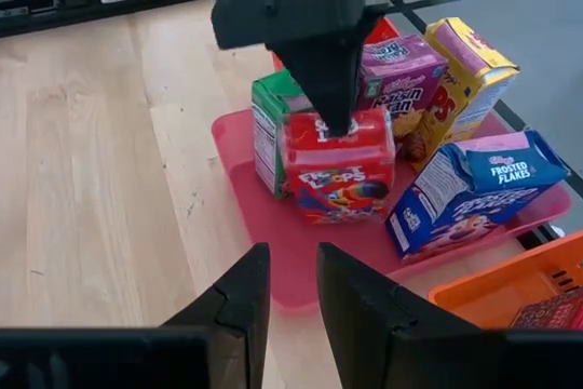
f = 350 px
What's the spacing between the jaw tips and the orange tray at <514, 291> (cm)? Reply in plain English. From the end effector fingertips to the orange tray at <514, 291> it is 28.6 cm.
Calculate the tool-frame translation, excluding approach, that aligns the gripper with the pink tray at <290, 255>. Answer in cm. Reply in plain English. To center the pink tray at <290, 255> on the tool axis, the gripper moves 1.9 cm right and 10.7 cm down.
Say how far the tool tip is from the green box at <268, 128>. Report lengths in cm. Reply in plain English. Right now, the green box at <268, 128> is 18.0 cm from the gripper tips.
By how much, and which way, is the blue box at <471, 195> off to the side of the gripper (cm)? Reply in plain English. Measured left/right from the fingertips, the blue box at <471, 195> sits 12.1 cm right.
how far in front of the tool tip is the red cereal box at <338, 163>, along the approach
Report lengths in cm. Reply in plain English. Looking down the gripper's axis, the fingertips are behind the red cereal box at <338, 163> by 12.1 cm.
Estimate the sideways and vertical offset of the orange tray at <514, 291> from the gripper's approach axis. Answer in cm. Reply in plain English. The in-plane displacement from the gripper axis to the orange tray at <514, 291> amounts to 20.8 cm right and 12.4 cm down.
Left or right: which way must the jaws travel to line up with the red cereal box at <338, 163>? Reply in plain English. In the photo, the red cereal box at <338, 163> is found to the right of the gripper.
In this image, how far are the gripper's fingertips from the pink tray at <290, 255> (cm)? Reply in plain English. Right now, the pink tray at <290, 255> is 21.4 cm from the gripper tips.
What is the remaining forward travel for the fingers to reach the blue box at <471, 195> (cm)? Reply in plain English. Ignoring sideways offset, the blue box at <471, 195> is ahead of the fingertips along the gripper's pointing direction by 10.7 cm.
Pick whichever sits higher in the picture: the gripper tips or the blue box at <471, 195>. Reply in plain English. In the picture, the blue box at <471, 195> appears higher than the gripper tips.
